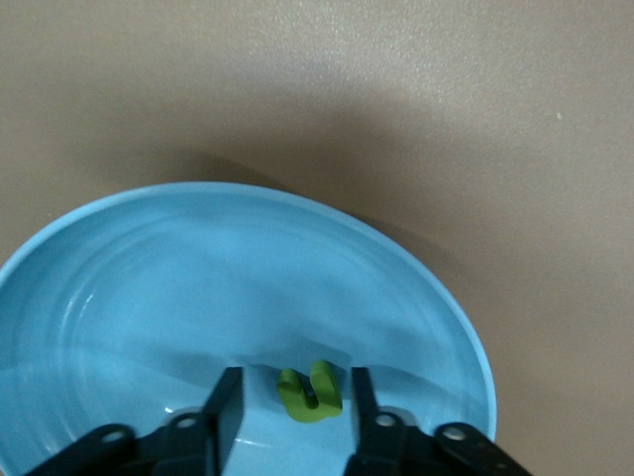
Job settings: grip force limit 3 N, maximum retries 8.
Question: For this image, determine the depth of the spot at (x=149, y=49).
Answer: Roughly 12.5 centimetres

Question: Along the viewing direction, how far away is the blue plate @ (x=149, y=258)?
Answer: Roughly 14.1 centimetres

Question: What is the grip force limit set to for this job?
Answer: The grip force limit is set to 3 N.

Question: Measure the straight-line distance from the blue plate @ (x=149, y=258) to the green letter @ (x=310, y=392).
Answer: Roughly 8.5 centimetres

Question: Calculate the distance from the spot at (x=574, y=62) to the spot at (x=302, y=380).
Answer: Roughly 15.1 centimetres

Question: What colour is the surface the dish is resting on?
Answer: Beige-brown

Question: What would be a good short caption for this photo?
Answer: Gripper reaching into a round dish

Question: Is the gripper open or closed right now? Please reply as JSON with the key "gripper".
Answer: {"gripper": "open"}

